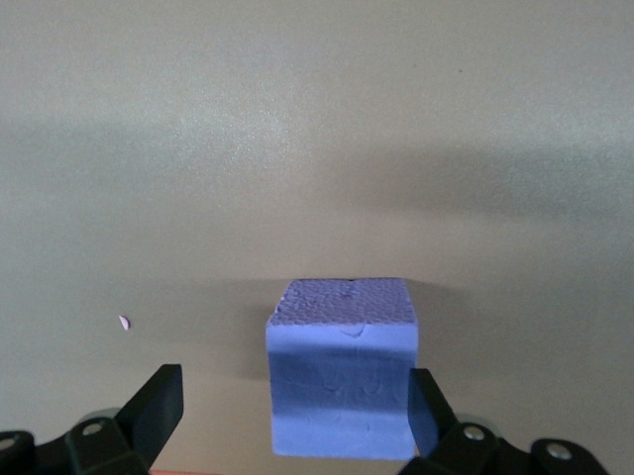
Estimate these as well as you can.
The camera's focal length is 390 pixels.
In the gripper's camera frame: up or down to point at the purple block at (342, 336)? up
Is it a move to the right to line the TCP up with the purple block? yes
i need the depth for the purple block roughly 147 mm
